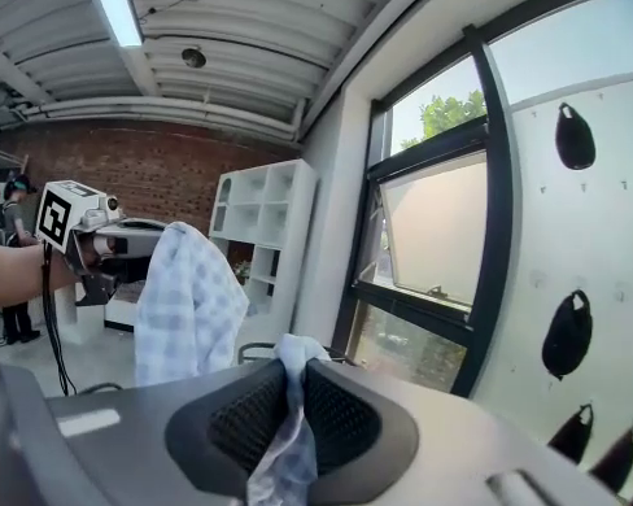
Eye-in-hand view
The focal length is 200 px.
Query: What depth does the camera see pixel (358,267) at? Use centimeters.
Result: 132.6 cm.
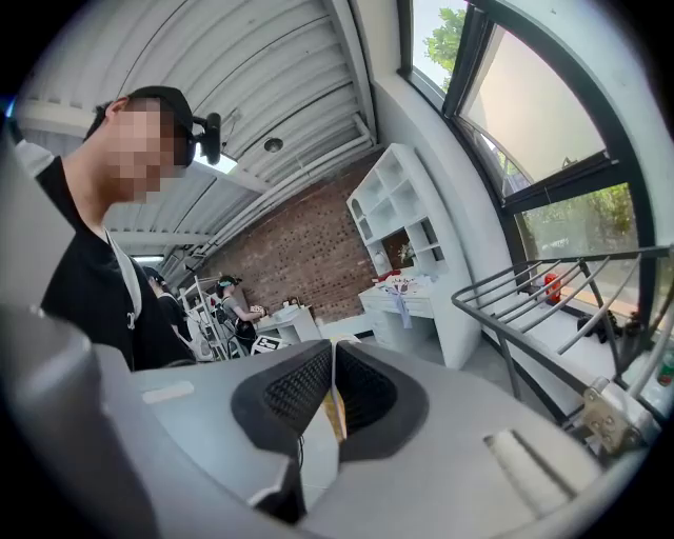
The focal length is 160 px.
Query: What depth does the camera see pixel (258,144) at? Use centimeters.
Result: 152.8 cm.
